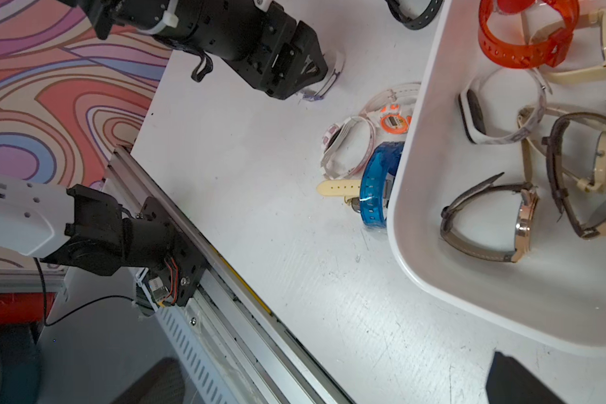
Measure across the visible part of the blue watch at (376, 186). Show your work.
True span ≈ 6.8 cm
Opposite edges: (368, 226), (387, 142)
Apparent span = sqrt((387 - 368)^2 + (226 - 142)^2) = 86 px
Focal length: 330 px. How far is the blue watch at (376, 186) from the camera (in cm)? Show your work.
Distance from the camera = focal length * true span / apparent span = 330 * 6.8 / 86 = 26.1 cm
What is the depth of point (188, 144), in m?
0.530
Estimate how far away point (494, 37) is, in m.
0.268
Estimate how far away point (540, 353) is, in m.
0.229
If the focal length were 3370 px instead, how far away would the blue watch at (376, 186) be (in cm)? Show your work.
Distance from the camera = focal length * true span / apparent span = 3370 * 6.8 / 86 = 266.5 cm
